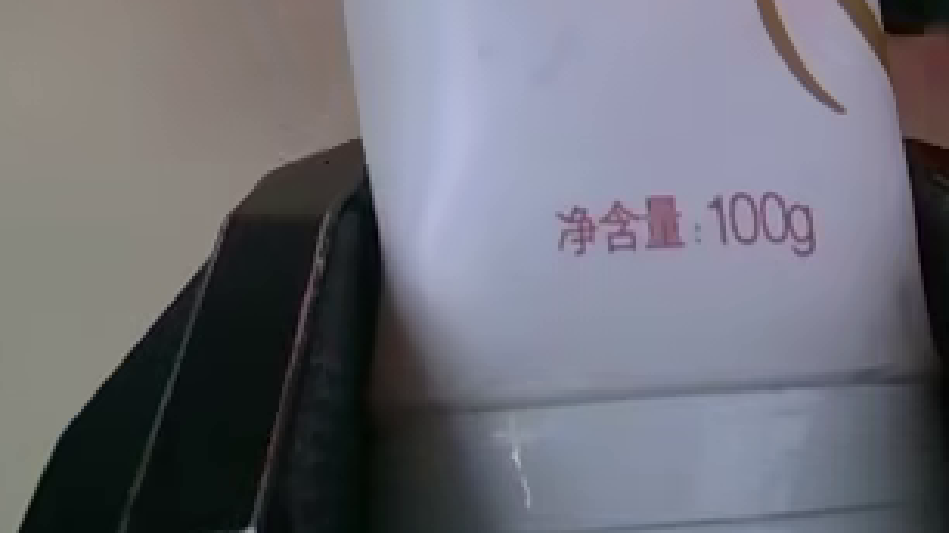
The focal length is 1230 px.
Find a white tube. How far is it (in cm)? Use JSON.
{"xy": [662, 401], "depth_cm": 7.2}
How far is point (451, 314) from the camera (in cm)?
7.6
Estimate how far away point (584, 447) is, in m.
0.071
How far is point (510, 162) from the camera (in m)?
0.078
